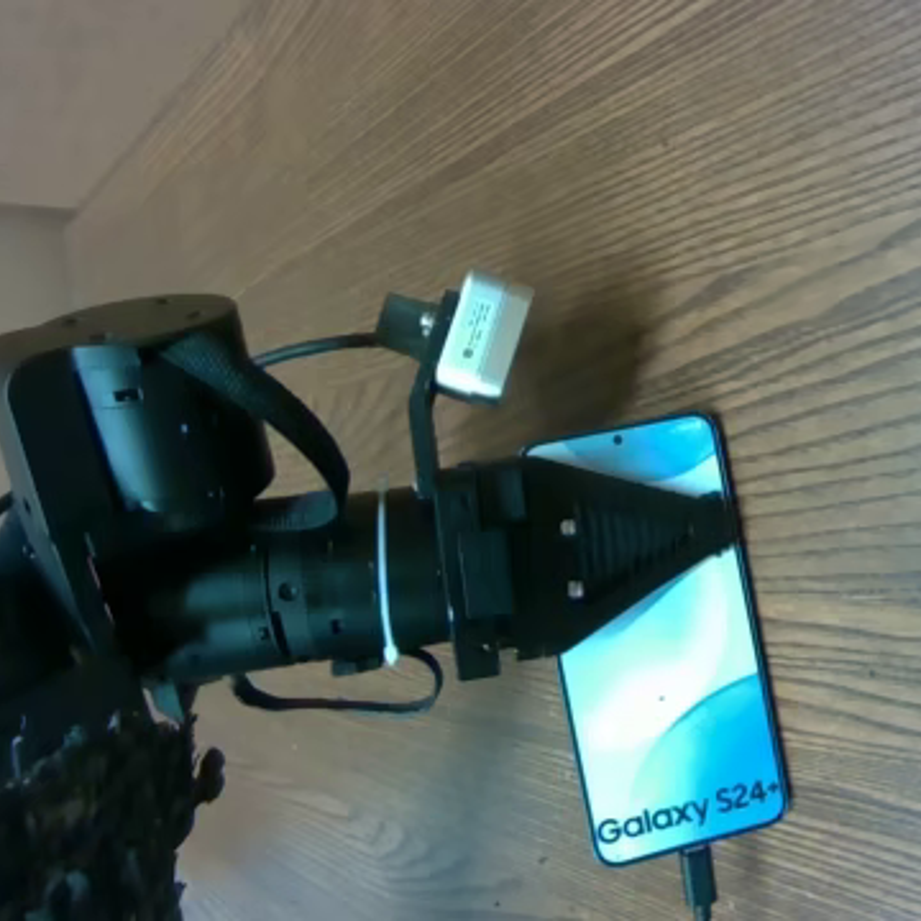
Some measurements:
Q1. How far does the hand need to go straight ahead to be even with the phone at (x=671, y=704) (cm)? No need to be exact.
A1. 17

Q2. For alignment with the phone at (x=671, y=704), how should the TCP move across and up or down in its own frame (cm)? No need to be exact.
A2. right by 3, down by 14

